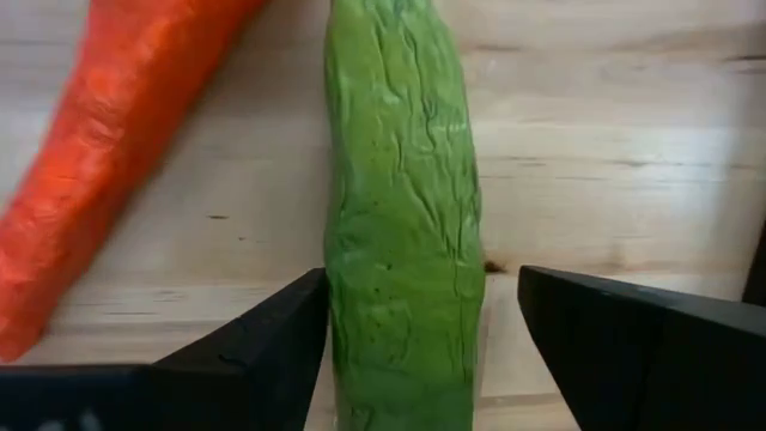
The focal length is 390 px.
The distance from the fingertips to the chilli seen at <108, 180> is eight centimetres.
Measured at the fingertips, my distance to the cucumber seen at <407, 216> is three centimetres.
